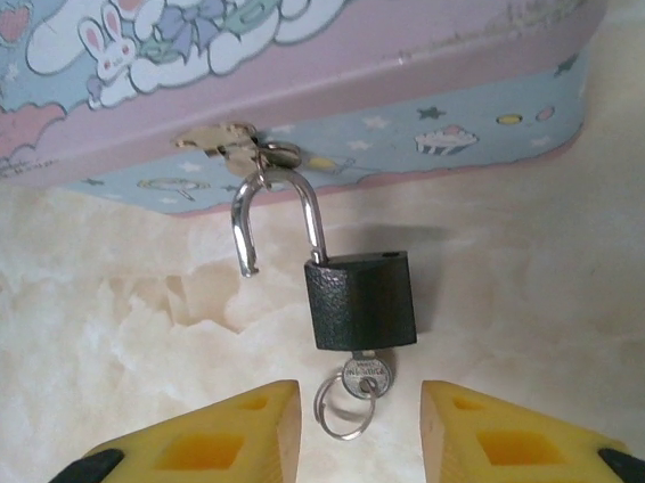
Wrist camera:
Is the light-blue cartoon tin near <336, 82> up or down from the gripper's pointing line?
In the end effector's frame, pointing straight at the light-blue cartoon tin near <336, 82> requires the gripper to move up.
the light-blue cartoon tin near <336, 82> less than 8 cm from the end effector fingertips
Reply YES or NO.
YES.
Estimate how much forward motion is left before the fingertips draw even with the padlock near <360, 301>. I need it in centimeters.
The remaining forward travel before the fingers are even with the padlock near <360, 301> is 4.1 cm.
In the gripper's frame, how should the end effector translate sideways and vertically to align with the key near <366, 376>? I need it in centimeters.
To center the key near <366, 376> on the tool axis, the gripper moves 0.2 cm to the right and 3.1 cm down.
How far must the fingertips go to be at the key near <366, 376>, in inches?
The straight-line distance between the gripper tips and the key near <366, 376> is 2.0 in.
